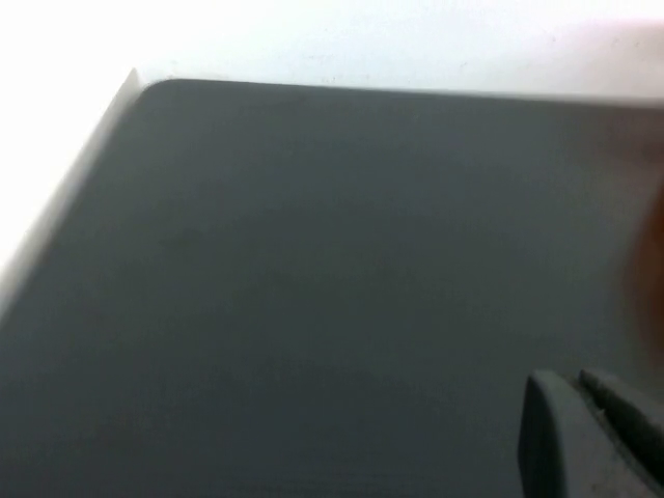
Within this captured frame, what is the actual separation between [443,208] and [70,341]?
26.5 cm

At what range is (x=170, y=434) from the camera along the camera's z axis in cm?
30.7

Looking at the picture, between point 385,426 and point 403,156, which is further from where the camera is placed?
point 403,156

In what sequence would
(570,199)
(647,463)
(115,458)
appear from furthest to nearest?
(570,199)
(115,458)
(647,463)

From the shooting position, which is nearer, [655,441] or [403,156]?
[655,441]

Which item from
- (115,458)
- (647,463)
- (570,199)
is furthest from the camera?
(570,199)

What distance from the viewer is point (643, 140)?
1.768ft

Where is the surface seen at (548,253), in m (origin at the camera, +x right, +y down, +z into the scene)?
(0.149, -0.003, 0.425)

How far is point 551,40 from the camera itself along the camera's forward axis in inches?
21.85

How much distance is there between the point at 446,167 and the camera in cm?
49.7

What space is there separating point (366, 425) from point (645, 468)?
0.242m

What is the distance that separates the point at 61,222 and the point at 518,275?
0.306 m

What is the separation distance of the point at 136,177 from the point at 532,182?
0.302 meters

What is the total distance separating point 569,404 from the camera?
96mm

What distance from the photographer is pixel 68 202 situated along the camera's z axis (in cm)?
44.9

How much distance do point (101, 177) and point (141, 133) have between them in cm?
6.8

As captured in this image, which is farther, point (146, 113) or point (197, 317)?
point (146, 113)

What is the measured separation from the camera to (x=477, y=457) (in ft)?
1.014

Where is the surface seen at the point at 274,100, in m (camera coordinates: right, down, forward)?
(-0.049, -0.143, 0.570)

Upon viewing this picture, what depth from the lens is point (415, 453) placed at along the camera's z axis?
0.308m

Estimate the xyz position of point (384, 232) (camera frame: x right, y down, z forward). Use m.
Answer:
(0.039, -0.017, 0.433)

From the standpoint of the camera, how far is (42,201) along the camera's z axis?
437 mm

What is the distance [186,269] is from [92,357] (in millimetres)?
82
